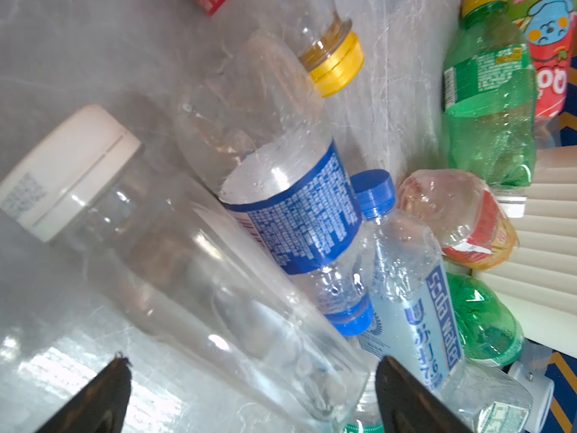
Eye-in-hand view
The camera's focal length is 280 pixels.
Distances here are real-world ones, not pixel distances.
From the point at (555,86) to the point at (204,392) it is 35.9 centimetres.
Seen from the camera, of the point at (454,116) and the point at (3,104) the further one is the point at (454,116).
The point at (204,392) lies at roughly 15.7 centimetres from the camera.
The distance separating the point at (96,64) and the point at (454,116) is roughly 27.0 centimetres.
The point at (555,86) appears at a camera distance of 27.2 centimetres.
The point at (96,64) has a depth from the camera of 10.6 centimetres.
